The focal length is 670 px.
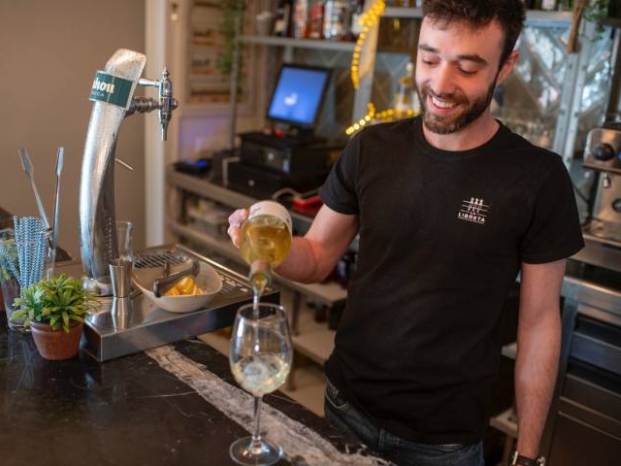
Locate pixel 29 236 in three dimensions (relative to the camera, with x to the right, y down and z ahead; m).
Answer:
(-0.60, 0.01, 1.43)

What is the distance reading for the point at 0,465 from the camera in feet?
3.29

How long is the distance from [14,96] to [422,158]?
2848mm

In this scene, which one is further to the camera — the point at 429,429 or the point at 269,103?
the point at 269,103

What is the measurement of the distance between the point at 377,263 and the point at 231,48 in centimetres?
264

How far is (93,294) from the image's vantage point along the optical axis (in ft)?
5.01

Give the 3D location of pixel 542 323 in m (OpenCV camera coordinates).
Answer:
(0.50, 0.20, 1.46)

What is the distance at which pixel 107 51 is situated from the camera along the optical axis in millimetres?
3845

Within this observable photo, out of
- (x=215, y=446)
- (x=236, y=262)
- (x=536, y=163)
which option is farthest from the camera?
(x=236, y=262)

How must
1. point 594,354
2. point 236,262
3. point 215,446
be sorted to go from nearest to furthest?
point 215,446 < point 594,354 < point 236,262

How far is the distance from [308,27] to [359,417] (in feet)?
8.23

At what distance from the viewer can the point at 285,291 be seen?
368 cm

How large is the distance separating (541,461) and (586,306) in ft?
2.95

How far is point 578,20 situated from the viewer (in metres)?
2.27

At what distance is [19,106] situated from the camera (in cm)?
363

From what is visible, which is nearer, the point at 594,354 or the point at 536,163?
the point at 536,163

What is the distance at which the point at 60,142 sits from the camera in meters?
3.81

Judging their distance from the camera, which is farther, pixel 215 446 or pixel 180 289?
pixel 180 289

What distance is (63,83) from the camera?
12.2 ft

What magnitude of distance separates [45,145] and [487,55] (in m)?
3.02

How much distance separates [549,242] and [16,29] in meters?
3.13

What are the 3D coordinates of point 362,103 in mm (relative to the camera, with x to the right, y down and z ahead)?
(236, -590, 3068)

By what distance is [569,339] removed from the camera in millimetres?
2261
